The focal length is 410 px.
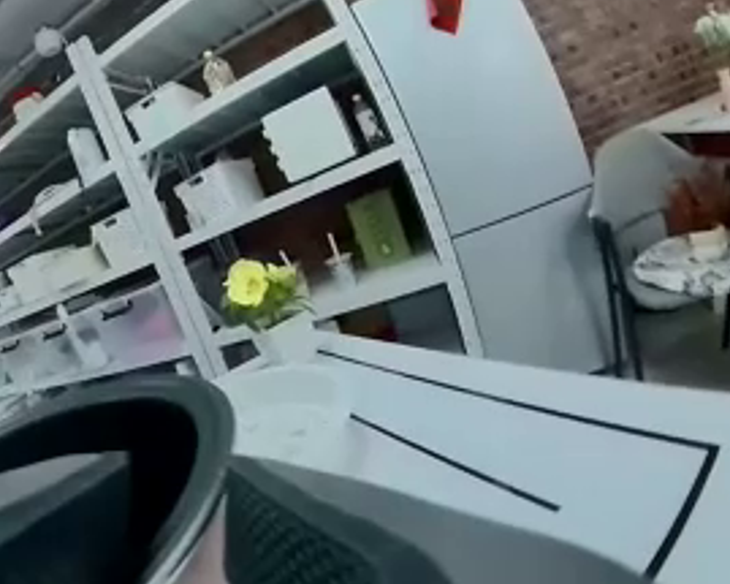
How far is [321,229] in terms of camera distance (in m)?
2.004

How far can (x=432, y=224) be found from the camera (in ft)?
4.541

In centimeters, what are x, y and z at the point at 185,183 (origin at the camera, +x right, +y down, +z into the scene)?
(-69.5, -44.5, 151.1)

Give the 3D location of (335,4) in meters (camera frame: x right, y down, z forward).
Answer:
(-0.024, -0.908, 1.179)

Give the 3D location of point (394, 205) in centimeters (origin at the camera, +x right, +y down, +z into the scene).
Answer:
(12.1, -32.4, 161.5)

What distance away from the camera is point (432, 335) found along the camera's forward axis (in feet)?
6.547

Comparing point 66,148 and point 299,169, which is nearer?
point 299,169

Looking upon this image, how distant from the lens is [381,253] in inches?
65.49

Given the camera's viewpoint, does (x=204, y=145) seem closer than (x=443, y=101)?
No

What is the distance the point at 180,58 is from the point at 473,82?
1292mm

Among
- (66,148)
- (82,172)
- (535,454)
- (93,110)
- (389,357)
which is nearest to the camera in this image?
(535,454)

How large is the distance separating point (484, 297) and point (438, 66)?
760mm

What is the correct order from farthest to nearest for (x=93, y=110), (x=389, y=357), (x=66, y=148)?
1. (x=66, y=148)
2. (x=93, y=110)
3. (x=389, y=357)

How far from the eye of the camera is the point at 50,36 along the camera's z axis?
1.221m

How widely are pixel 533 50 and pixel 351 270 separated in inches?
37.29

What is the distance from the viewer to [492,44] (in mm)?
1263

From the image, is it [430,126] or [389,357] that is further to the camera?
[430,126]

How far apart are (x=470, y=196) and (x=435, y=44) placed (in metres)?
0.493

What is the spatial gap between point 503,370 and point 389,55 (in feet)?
3.940

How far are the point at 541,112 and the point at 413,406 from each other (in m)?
1.258

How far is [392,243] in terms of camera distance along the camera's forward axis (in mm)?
1650

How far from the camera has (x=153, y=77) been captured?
164.1cm

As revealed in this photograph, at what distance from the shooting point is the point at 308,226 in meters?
2.001
